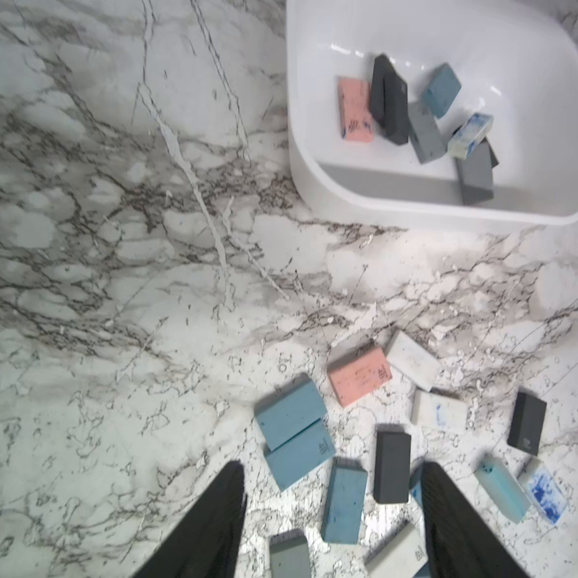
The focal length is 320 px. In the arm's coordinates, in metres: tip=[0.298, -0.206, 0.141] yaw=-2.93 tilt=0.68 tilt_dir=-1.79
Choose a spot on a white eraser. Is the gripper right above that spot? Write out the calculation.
White eraser: pixel (408, 356)
Where the gripper would land: (265, 401)
Error right in the image ≈ 0.105 m
Error up in the image ≈ 0.027 m
Image right, in the arm's axes = (cos(yaw), sin(yaw)) = (cos(-2.93), sin(-2.93)) = (-0.978, -0.210)
Image up, in the arm's axes = (-sin(yaw), cos(yaw)) = (0.210, -0.978)
Move = error right * image right + error up * image up = 0.105 * (-0.978, -0.210) + 0.027 * (0.210, -0.978) = (-0.097, -0.048) m
Goal = tip + move = (0.298, -0.206) + (-0.097, -0.048) = (0.201, -0.254) m
Length of the move = sqrt((-0.097)^2 + (-0.048)^2) = 0.108 m
Lined up (within 0.02 m)? 0.108 >= 0.02, so no
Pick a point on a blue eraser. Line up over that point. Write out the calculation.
Blue eraser: pixel (298, 408)
Where the gripper would land: (265, 401)
Error right in the image ≈ 0.022 m
Error up in the image ≈ -0.005 m
Image right, in the arm's axes = (cos(yaw), sin(yaw)) = (cos(-2.93), sin(-2.93)) = (-0.978, -0.210)
Image up, in the arm's axes = (-sin(yaw), cos(yaw)) = (0.210, -0.978)
Move = error right * image right + error up * image up = 0.022 * (-0.978, -0.210) + (-0.005) * (0.210, -0.978) = (-0.023, 0.000) m
Goal = tip + move = (0.298, -0.206) + (-0.023, 0.000) = (0.275, -0.206) m
Length of the move = sqrt((-0.023)^2 + 0.000^2) = 0.023 m
Lined up before moving (within 0.02 m)? 0.023 >= 0.02, so no
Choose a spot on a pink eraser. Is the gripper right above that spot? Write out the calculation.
Pink eraser: pixel (362, 376)
Where the gripper would land: (265, 401)
Error right in the image ≈ 0.068 m
Error up in the image ≈ 0.014 m
Image right, in the arm's axes = (cos(yaw), sin(yaw)) = (cos(-2.93), sin(-2.93)) = (-0.978, -0.210)
Image up, in the arm's axes = (-sin(yaw), cos(yaw)) = (0.210, -0.978)
Move = error right * image right + error up * image up = 0.068 * (-0.978, -0.210) + 0.014 * (0.210, -0.978) = (-0.064, -0.028) m
Goal = tip + move = (0.298, -0.206) + (-0.064, -0.028) = (0.234, -0.234) m
Length of the move = sqrt((-0.064)^2 + (-0.028)^2) = 0.070 m
Lined up (within 0.02 m)? 0.070 >= 0.02, so no
